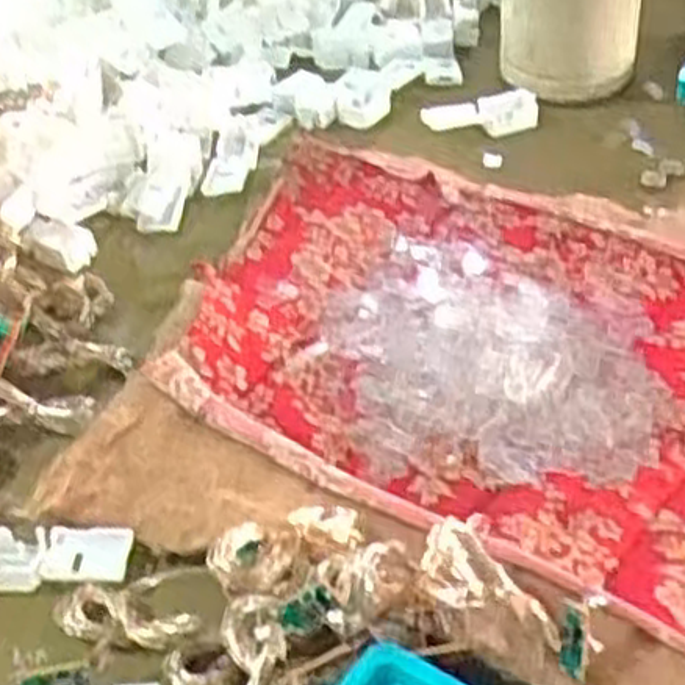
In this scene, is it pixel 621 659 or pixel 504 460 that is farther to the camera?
pixel 504 460

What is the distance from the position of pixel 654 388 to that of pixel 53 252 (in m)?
0.265

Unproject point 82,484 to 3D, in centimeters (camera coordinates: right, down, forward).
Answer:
(-9.0, 4.9, 39.2)

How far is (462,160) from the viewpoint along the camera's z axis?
1.755 feet

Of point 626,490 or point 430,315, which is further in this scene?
point 430,315

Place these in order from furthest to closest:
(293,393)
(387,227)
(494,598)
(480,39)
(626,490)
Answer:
(480,39) → (387,227) → (293,393) → (626,490) → (494,598)

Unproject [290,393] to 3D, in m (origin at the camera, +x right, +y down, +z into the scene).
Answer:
(-0.019, 0.019, 0.422)

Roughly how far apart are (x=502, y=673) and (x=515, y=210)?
0.733ft

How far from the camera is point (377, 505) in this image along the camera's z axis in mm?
374

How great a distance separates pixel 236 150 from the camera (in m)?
0.553

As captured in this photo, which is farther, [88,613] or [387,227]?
[387,227]

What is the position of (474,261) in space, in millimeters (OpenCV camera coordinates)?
(54, -33, 469)

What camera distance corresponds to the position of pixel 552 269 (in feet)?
1.516

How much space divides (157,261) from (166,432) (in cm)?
12.2

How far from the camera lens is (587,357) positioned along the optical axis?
421 mm

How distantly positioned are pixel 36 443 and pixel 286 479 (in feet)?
0.328

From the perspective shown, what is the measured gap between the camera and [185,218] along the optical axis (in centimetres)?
52.5

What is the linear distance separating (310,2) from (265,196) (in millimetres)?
165

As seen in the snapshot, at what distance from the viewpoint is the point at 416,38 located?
2.014ft

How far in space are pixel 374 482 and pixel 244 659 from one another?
0.078m

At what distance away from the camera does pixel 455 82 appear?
589 mm

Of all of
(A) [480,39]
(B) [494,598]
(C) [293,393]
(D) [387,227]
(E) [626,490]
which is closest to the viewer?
(B) [494,598]

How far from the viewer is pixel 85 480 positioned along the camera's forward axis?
0.393 meters
